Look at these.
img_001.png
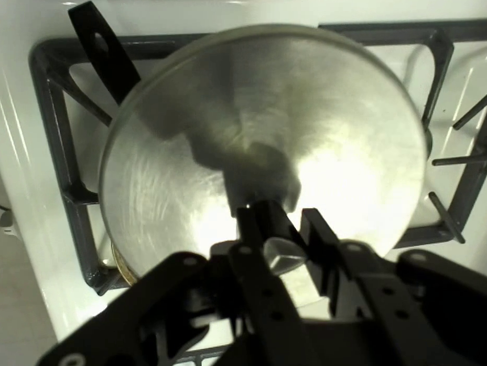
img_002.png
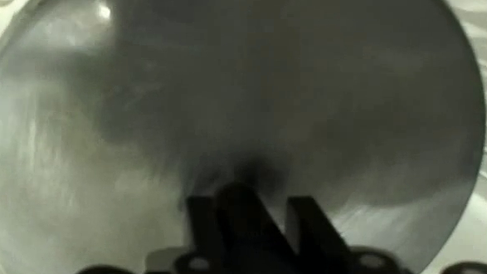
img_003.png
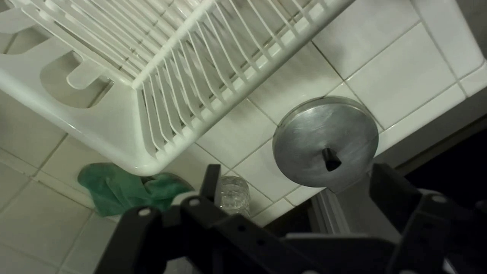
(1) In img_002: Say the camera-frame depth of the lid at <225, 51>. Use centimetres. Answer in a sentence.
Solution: Along the camera's viewing axis, the lid at <225, 51> is 15.1cm out.
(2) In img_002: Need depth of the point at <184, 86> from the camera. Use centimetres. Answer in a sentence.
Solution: Seen from the camera, the point at <184, 86> lies at a depth of 15.3cm.
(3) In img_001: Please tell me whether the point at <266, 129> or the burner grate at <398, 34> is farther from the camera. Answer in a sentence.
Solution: As for the point at <266, 129> and the burner grate at <398, 34>, the farther away is the burner grate at <398, 34>.
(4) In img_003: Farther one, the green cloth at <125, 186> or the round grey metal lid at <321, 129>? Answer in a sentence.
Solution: Measured from the camera, the farther of the green cloth at <125, 186> and the round grey metal lid at <321, 129> is the green cloth.
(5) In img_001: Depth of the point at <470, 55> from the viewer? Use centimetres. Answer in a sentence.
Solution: The depth of the point at <470, 55> is 38.8cm.
